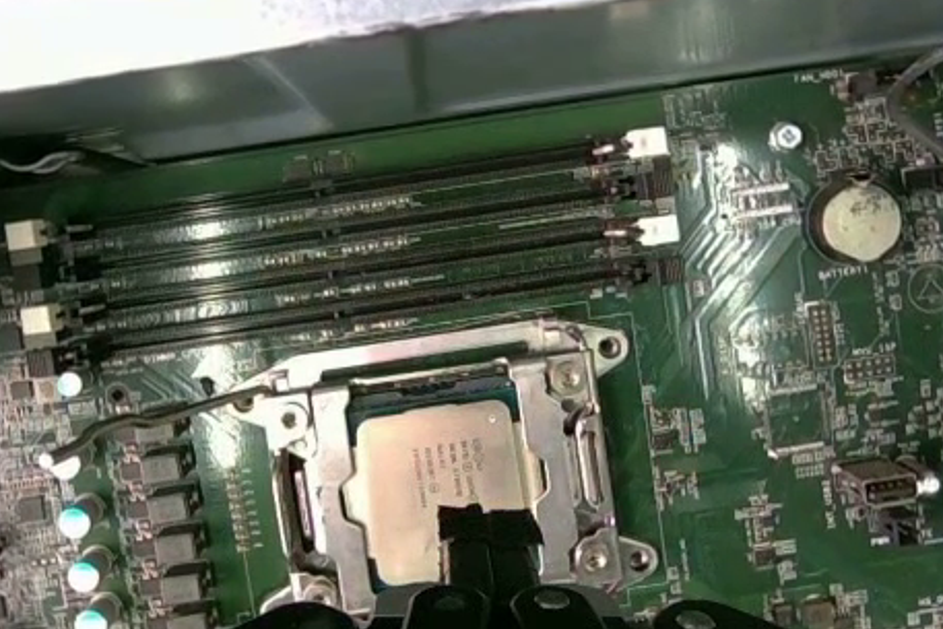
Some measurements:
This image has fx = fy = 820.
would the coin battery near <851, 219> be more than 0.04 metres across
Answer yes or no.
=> no
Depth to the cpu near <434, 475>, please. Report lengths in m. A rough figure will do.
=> 0.20 metres
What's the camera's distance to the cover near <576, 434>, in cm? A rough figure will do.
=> 20 centimetres
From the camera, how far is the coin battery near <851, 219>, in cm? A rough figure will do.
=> 20 centimetres
